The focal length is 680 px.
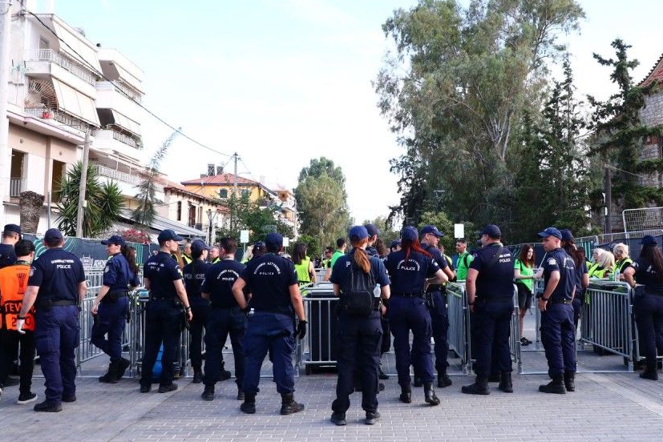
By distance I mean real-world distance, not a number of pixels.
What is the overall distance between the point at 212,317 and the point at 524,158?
93.8 ft

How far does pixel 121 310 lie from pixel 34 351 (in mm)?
1547

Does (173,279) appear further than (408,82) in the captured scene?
No

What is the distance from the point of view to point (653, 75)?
34171 millimetres

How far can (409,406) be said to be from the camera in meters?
7.67

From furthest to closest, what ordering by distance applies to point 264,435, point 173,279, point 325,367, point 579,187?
point 579,187 → point 325,367 → point 173,279 → point 264,435

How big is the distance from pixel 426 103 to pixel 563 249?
2611 cm

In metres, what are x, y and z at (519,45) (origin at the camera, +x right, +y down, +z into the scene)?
(9.88, -9.27, 35.47)

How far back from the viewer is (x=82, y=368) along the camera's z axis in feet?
34.5

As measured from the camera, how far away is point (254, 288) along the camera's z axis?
288 inches

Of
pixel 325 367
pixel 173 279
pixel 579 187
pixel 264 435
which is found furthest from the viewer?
pixel 579 187

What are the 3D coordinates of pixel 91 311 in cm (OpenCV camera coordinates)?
(-361, 136, 1034)

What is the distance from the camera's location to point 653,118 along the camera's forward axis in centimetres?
3283

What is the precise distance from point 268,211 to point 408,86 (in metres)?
11.8

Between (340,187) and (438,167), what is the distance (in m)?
44.0

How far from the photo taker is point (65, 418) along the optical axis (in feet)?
24.0

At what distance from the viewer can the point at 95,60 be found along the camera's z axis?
139 feet

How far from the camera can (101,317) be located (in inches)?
367

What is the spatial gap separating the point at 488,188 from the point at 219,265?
29470 mm

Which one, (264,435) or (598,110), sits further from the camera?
(598,110)

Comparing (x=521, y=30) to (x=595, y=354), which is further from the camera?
(x=521, y=30)

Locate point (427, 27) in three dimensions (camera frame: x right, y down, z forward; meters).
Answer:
(5.20, -10.46, 36.43)

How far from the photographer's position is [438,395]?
8246 mm
